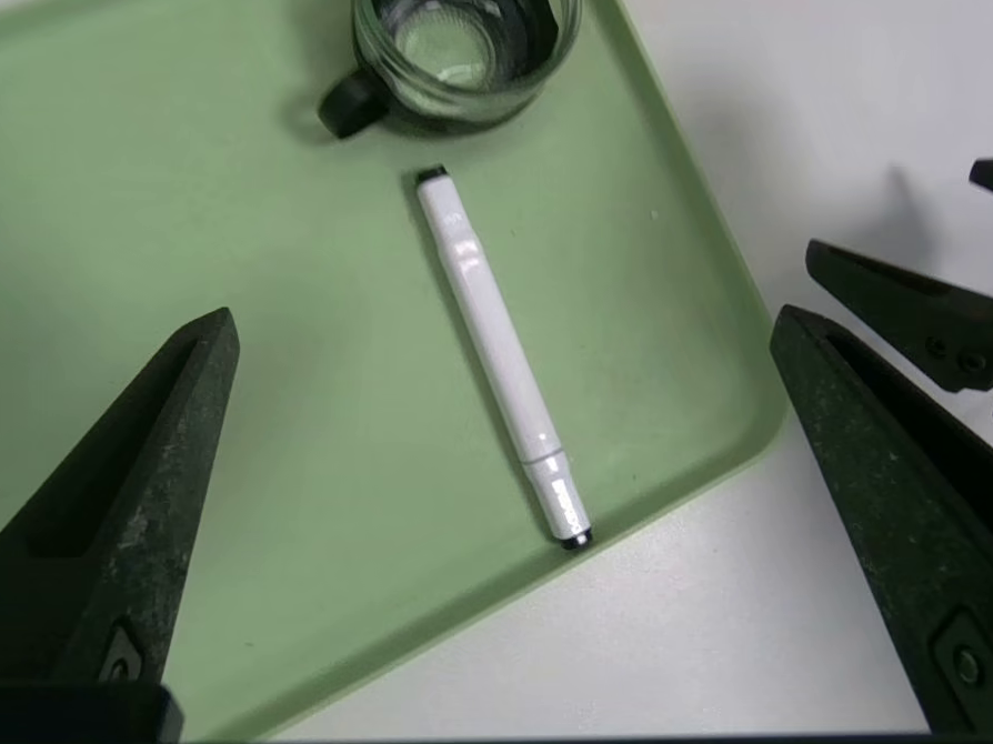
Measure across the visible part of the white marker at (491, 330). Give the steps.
Real size ≈ 15.5 cm
Edges: (428, 171), (578, 547)
Apparent size = √((578 − 428)² + (547 − 171)²) = 405 px
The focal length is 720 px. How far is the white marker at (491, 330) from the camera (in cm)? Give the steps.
Distance = focal length × real size / apparent size = 720 × 15.5 / 405 = 27.6 cm
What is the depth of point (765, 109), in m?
0.318
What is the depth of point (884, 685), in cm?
30.7
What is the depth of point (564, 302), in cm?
29.2
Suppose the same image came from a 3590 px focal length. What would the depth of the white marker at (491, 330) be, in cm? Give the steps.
Distance = focal length × real size / apparent size = 3590 × 15.5 / 405 = 137.4 cm
